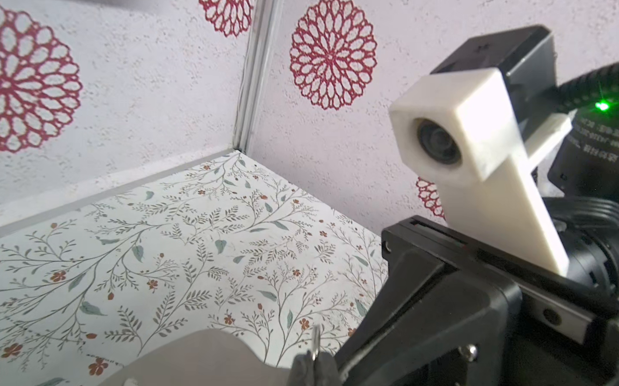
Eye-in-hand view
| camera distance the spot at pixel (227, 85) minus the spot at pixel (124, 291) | 32.7 centimeters |
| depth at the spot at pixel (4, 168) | 40.2 centimeters |
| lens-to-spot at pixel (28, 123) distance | 40.5 centimeters |
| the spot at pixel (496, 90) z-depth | 8.4 centimeters |
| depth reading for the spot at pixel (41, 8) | 36.5 centimeters |
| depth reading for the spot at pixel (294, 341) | 39.2 centimeters |
